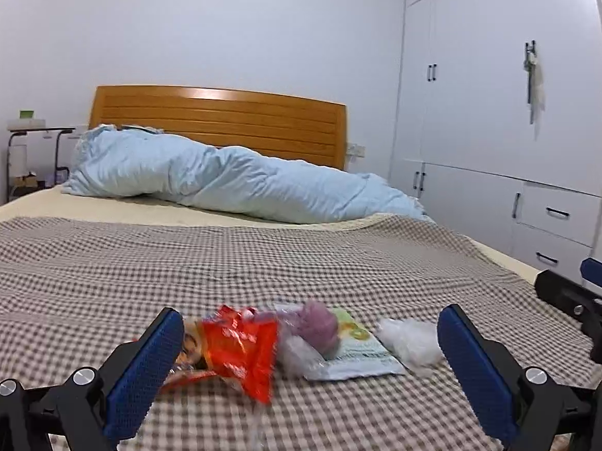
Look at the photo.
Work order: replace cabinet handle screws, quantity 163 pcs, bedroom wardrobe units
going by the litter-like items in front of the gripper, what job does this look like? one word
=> Tidying
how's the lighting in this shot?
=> The room is evenly lit, with no harsh shadows.
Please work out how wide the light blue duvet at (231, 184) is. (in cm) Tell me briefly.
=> About 22.2 centimeters, judging by the image.
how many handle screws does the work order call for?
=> 163 pcs
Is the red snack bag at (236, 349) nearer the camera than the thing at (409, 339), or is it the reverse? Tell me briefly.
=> the red snack bag
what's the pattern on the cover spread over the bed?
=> small brown and white checks
